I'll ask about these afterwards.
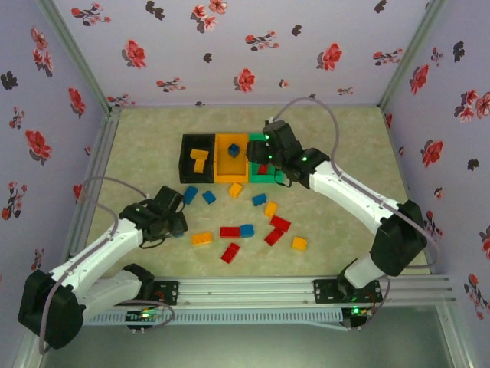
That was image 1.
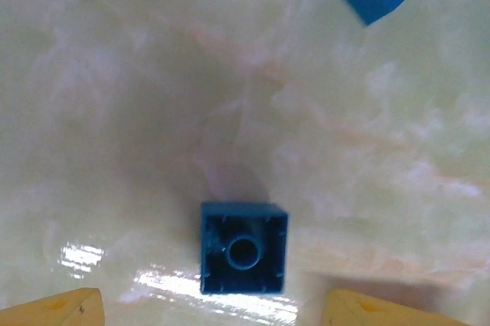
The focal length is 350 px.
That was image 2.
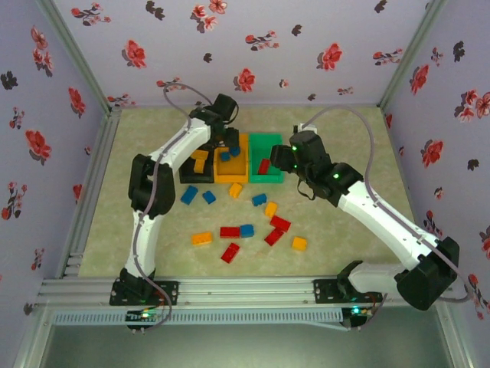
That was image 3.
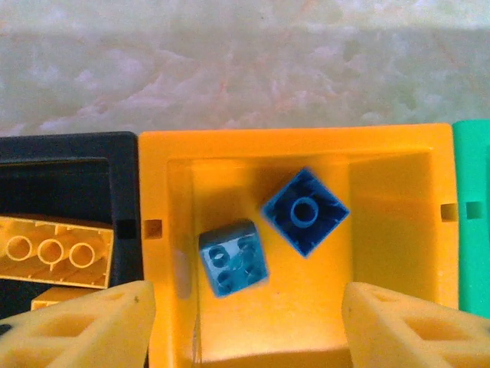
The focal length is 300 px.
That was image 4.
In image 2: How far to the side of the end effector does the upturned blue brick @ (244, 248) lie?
right by 0.5 inches

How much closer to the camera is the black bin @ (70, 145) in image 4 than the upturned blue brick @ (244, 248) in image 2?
1.2 inches

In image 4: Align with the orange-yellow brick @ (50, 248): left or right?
left

